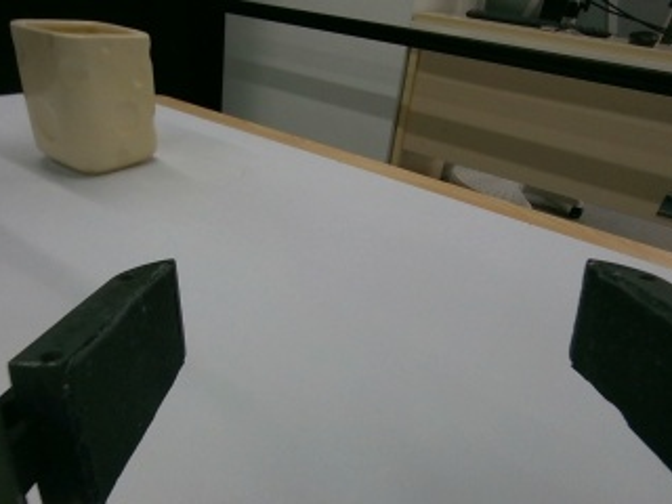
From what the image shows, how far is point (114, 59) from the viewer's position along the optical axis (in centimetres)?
35.5

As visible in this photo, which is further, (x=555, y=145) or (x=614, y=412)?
(x=555, y=145)

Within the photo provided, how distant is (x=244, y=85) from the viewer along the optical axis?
1803 millimetres

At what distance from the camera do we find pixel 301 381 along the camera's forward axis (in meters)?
0.216

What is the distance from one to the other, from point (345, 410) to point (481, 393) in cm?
6.9

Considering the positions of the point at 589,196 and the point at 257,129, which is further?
the point at 589,196

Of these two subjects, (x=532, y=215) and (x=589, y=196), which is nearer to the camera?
(x=532, y=215)

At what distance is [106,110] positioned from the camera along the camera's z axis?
0.365 metres

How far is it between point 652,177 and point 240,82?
56.93 inches

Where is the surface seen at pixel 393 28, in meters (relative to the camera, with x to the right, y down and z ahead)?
(0.144, -0.556, 1.129)

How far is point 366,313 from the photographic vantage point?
0.874 ft

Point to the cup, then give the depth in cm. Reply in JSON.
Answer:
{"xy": [87, 93], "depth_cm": 35.0}

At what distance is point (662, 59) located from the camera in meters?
1.102

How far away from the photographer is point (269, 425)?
0.192 metres

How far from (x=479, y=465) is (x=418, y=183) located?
1.229ft

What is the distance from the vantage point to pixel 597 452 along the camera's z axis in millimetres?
200

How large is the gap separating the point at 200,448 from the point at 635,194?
144.1 cm

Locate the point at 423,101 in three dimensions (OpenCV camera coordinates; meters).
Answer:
(0.284, -0.490, 1.486)
